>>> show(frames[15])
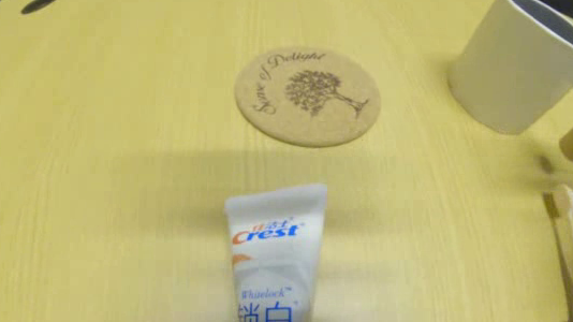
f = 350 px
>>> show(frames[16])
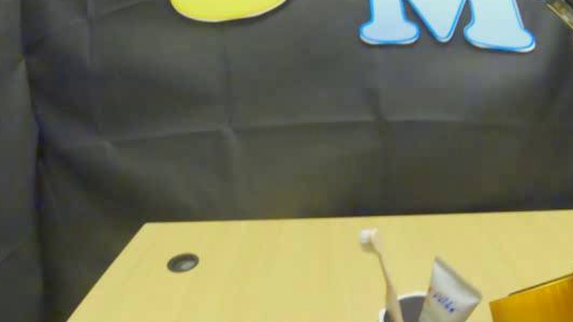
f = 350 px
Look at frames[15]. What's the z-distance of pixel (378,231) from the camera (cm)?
18 cm.
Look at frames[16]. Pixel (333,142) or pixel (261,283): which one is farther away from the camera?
Pixel (333,142).
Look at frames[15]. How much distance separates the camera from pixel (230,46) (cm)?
25 cm.
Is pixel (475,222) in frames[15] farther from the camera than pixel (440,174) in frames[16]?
No.
